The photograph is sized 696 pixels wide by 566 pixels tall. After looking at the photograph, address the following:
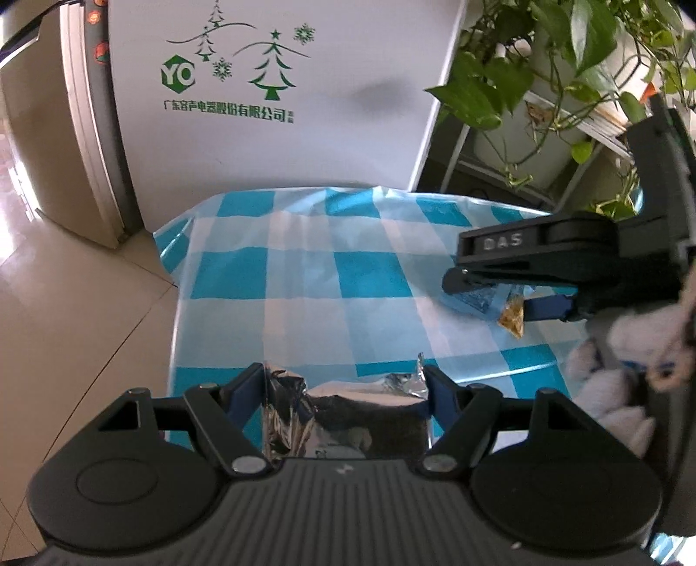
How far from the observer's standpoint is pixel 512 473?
52 mm

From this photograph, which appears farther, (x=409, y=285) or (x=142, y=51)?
(x=142, y=51)

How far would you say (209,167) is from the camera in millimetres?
428

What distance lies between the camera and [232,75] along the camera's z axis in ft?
1.022

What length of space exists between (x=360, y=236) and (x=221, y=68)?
10.94 inches

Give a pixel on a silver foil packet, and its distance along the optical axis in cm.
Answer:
(348,407), 11.1 cm

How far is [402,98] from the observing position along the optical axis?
285 millimetres

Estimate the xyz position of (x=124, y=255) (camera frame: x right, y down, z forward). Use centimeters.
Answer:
(-48.2, -8.1, 59.0)

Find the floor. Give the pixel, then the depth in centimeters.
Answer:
(78, 304), 49.5 centimeters

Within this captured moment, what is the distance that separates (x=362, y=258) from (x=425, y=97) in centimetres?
18.1

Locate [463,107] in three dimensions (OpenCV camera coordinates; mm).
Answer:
(105, -162, 238)

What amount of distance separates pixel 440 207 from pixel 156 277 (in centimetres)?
53.3

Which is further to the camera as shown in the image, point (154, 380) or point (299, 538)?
point (154, 380)

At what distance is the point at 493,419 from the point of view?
0.255ft

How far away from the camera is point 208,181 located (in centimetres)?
45.0

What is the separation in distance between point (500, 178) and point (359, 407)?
1.991 ft

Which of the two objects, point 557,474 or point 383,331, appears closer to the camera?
point 557,474

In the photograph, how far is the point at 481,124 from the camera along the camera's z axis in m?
0.240

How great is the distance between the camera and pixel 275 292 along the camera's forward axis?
0.232 meters
